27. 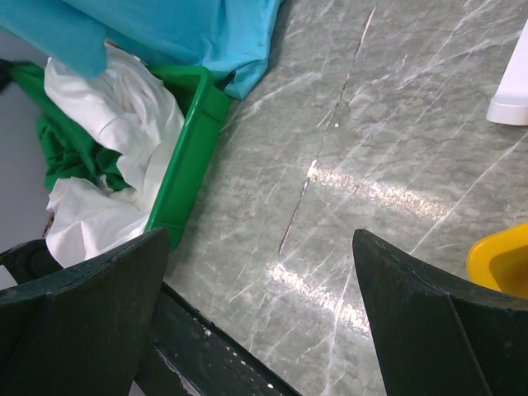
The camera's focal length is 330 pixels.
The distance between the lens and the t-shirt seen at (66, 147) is 51.3 cm.
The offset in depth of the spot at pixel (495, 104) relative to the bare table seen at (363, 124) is -8.6 cm.
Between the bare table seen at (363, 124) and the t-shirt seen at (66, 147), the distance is 45.9 cm.
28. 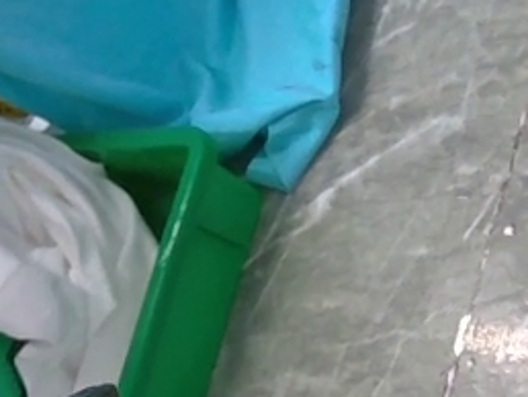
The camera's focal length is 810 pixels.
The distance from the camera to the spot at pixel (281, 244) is 45.7 cm.
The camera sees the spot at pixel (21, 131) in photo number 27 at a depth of 60.5 cm.
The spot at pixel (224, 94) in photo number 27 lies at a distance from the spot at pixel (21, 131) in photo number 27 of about 45.0 cm.
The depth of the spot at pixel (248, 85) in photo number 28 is 49.9 cm.
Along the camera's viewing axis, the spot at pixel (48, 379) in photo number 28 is 47.7 cm out.
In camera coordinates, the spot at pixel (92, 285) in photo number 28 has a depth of 47.5 cm.
